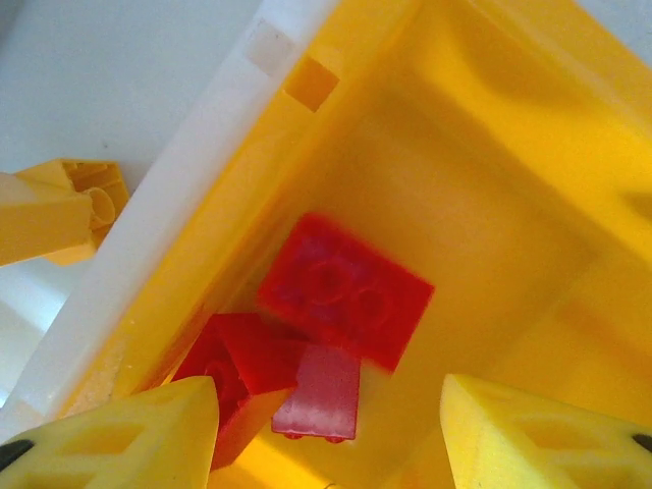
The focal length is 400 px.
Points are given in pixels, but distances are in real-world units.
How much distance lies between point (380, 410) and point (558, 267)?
0.09m

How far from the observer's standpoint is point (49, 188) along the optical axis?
0.12 metres

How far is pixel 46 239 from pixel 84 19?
0.08 m

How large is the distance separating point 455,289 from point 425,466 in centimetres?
7.4

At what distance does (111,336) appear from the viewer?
0.259 ft

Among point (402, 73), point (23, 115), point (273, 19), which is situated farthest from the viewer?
point (23, 115)

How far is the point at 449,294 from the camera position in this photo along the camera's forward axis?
0.15 m

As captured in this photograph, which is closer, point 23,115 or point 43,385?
point 43,385

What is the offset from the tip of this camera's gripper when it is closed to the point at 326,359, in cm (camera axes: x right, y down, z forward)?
(0.0, 0.4, 4.6)

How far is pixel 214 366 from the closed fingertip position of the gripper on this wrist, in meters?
0.04

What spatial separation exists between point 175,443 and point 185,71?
12.1cm

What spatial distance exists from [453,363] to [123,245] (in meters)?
0.13

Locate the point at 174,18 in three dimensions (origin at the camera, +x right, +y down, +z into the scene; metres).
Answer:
(-0.051, -0.079, 0.137)

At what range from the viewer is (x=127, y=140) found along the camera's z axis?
0.482 ft

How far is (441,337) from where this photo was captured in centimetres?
15.2

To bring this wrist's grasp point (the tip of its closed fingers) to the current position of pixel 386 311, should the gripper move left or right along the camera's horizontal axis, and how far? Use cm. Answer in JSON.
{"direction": "right", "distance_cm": 1.9}

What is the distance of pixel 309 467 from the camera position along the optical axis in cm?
16.6

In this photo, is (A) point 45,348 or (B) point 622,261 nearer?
(A) point 45,348

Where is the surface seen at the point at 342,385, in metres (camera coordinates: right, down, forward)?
(0.008, 0.049, 0.140)

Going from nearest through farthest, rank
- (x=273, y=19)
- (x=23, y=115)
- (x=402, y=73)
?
1. (x=273, y=19)
2. (x=402, y=73)
3. (x=23, y=115)

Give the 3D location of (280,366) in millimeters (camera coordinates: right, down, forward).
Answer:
(-13, 40, 132)

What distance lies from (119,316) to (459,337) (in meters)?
0.12

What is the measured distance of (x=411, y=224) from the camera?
5.68 inches

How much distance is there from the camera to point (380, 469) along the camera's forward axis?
165 mm

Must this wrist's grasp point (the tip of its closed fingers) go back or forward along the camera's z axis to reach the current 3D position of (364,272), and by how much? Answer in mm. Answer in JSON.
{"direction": "forward", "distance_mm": 29}

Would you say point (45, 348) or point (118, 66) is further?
point (118, 66)

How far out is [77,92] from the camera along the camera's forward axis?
5.69 inches
